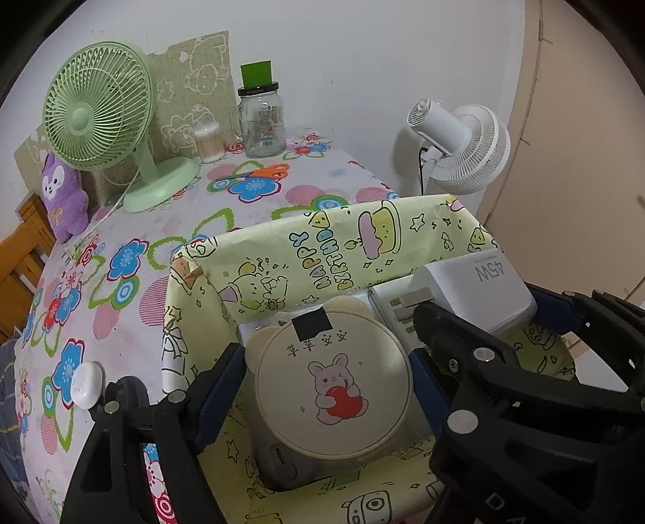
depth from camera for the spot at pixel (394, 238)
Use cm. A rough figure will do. 17 centimetres.
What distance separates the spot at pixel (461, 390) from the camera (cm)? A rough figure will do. 6 centimetres.
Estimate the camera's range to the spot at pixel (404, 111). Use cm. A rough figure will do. 57 centimetres.
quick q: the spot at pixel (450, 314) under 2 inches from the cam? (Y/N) N.
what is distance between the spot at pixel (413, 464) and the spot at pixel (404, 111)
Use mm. 779 millimetres.
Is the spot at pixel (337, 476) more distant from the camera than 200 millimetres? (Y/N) N.
